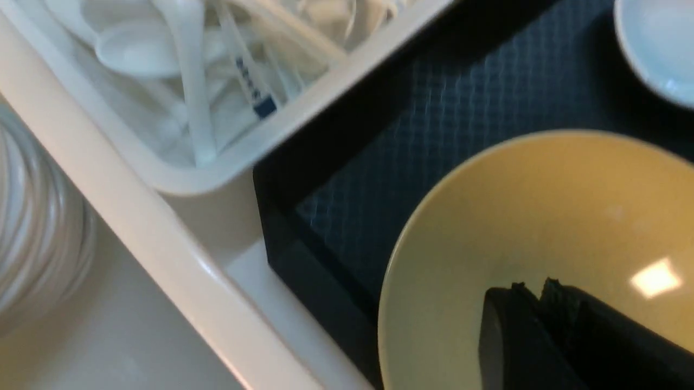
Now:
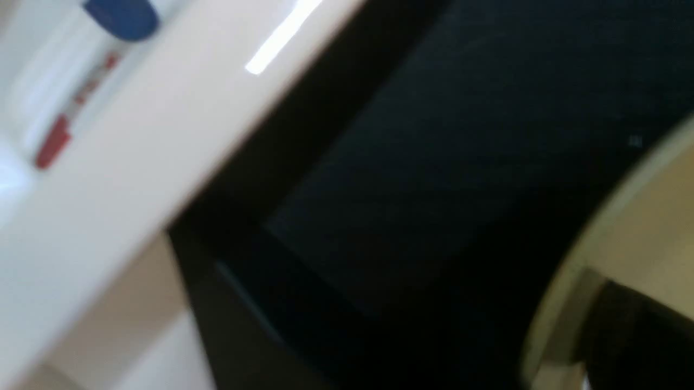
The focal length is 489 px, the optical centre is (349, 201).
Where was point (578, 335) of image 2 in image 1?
on the gripper
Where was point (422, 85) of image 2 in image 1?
[379, 166]
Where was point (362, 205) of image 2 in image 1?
[347, 215]
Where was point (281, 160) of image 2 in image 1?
[313, 189]
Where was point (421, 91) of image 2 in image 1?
[379, 168]
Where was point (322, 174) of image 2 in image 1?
[330, 198]
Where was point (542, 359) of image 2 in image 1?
on the gripper
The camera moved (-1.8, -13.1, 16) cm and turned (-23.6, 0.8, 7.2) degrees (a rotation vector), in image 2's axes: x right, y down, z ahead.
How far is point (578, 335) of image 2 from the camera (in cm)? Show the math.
In image 1: it moves with the camera, so can't triangulate
Estimated depth ≈ 9.8 cm
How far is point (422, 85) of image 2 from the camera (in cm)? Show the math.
In image 1: (379, 166)
Lens distortion: small
Without the rotation = (379, 166) rotated by (23.6, -0.8, -7.2) degrees = (356, -59)
Disparity in y = -59 - 85 = -144 px
Pixels from centre = -59 - 201 = -260 px
Depth = (focal length · move down - pixels from centre · move ahead) / disparity = (489 · (-13.1) - (-260) · 16) / (-144) = (-6405.9 - (-4160)) / (-144) = -2245.9 / (-144) = 15.6 cm
